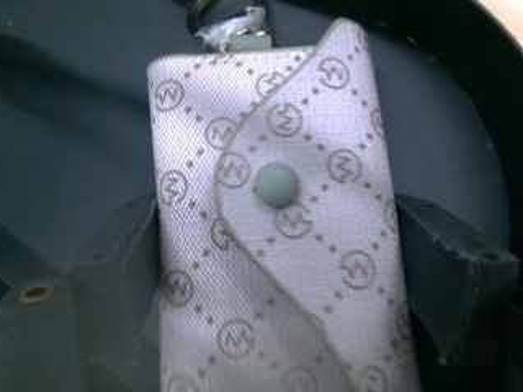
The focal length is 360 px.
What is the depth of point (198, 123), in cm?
8.3
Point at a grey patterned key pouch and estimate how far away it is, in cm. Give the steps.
Pixel: (283, 306)
Edge pixels: (161, 213), (393, 204)
Size in the image = sqrt((393 - 161)^2 + (213 - 204)^2) = 232 px
Actual size: about 5.3 cm
Distance from the camera = focal length * actual size / size in the image = 360 * 5.3 / 232 = 8.2 cm
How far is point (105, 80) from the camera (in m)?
0.14
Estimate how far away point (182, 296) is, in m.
0.08
